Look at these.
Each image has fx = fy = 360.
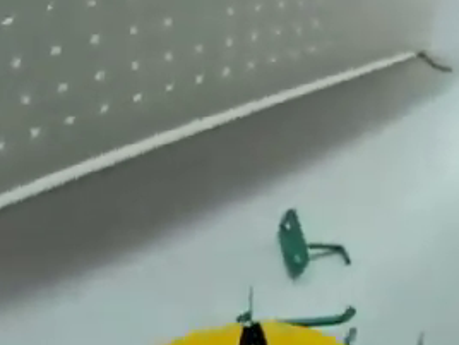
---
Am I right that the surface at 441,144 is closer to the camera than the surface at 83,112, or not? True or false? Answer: false
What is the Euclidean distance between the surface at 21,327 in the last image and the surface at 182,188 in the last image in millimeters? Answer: Close to 145 millimeters.
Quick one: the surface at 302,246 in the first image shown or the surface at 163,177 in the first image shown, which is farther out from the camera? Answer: The surface at 163,177 in the first image shown is further away.
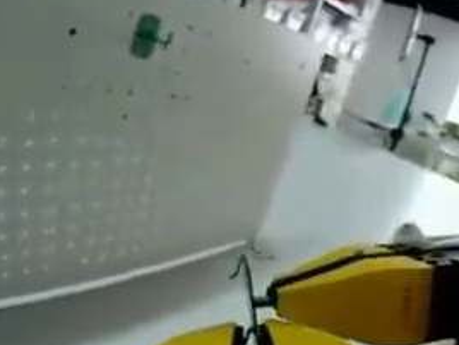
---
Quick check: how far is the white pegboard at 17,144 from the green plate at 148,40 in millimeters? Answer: About 162 millimeters, straight-line.
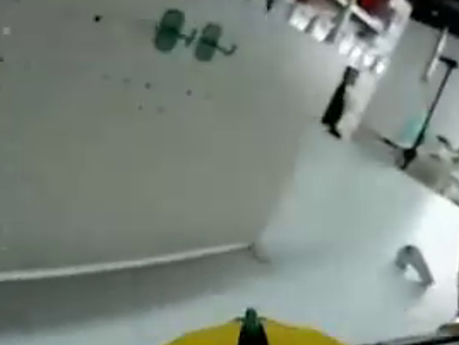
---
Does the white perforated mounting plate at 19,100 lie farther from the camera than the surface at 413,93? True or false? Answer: false
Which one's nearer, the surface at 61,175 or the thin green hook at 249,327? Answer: the thin green hook at 249,327
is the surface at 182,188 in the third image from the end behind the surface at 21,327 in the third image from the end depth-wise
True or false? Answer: true
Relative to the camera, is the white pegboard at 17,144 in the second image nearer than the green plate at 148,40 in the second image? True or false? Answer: true
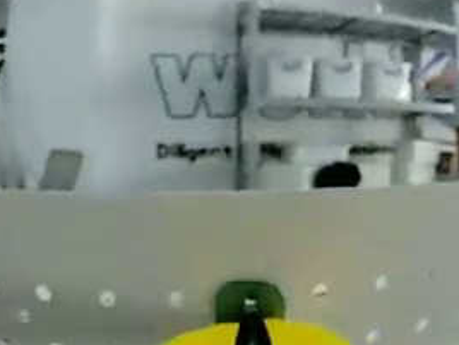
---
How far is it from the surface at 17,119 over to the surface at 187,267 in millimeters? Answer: That's roughly 2491 millimeters.
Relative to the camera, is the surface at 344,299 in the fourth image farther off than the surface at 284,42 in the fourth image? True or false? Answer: false
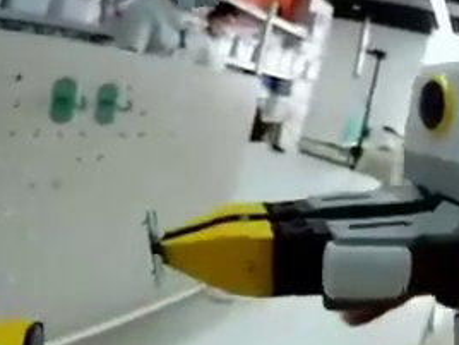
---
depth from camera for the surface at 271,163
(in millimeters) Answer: It's 1688 millimeters away.
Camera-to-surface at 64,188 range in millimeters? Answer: It's roughly 352 millimeters from the lens.
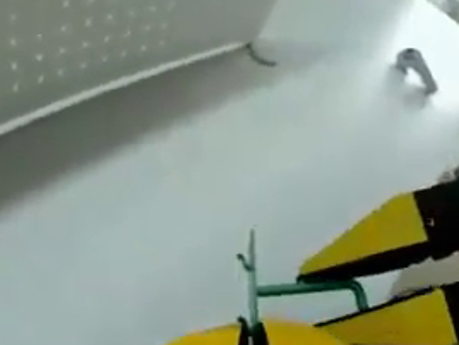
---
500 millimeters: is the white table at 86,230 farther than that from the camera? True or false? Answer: false
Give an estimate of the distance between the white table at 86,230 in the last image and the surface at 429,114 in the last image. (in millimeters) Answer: It comes to 662 millimeters.
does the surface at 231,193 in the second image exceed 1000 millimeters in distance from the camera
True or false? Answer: false
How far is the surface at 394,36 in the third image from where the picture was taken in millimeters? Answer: I'd say 4610 millimeters.
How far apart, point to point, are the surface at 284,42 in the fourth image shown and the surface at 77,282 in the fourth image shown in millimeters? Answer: ~2595 millimeters
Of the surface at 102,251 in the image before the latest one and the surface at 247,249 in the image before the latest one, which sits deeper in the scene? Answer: I'd go with the surface at 102,251 in the image before the latest one.
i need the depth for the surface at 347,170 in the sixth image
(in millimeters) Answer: About 454 millimeters from the camera.
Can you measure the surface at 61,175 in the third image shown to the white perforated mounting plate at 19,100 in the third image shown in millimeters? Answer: Around 95 millimeters.
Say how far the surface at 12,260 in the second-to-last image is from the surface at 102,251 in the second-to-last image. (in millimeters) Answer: 119 millimeters or so.
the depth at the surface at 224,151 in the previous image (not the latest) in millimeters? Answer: I'd say 548 millimeters.
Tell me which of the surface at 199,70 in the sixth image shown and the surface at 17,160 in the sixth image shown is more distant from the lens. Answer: The surface at 199,70 in the sixth image shown.
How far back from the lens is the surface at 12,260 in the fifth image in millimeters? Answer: Estimated at 325 millimeters.
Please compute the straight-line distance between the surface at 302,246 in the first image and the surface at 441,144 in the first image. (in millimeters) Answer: Roughly 208 millimeters.
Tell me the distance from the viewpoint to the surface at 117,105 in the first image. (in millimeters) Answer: The depth is 246 millimeters.
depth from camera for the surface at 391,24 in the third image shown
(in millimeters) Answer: 4428 millimeters, roughly.
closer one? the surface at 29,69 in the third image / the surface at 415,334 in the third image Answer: Should be the surface at 29,69 in the third image.
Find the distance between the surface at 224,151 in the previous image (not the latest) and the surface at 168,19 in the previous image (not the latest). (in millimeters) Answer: Close to 1232 millimeters.
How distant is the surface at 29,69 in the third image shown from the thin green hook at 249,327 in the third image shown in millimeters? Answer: Estimated: 275 millimeters.
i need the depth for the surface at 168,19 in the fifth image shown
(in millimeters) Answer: That's 1550 millimeters.
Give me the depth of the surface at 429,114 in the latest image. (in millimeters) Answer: 657 millimeters, roughly.
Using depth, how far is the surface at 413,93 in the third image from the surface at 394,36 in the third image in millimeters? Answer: Roughly 867 millimeters in a straight line.
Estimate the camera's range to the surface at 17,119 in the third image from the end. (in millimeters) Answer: Somewhere near 2140 millimeters.
